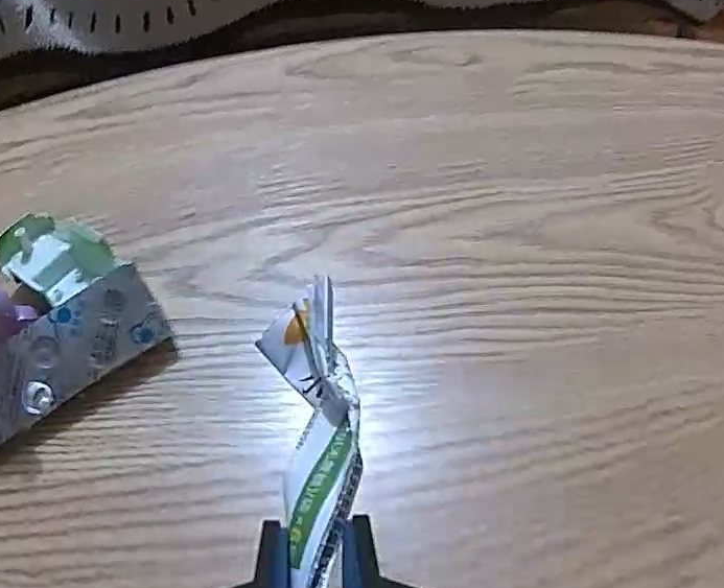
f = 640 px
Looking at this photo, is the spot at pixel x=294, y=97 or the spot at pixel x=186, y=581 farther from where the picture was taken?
spot at pixel x=294, y=97
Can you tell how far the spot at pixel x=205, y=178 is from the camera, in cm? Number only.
30.8
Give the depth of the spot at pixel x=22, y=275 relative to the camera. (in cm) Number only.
24.0
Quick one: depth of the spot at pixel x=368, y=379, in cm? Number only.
22.3
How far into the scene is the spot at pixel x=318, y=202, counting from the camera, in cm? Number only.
29.0
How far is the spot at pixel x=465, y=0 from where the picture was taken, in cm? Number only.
79.3
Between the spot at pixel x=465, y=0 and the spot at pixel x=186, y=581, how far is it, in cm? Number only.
81.0
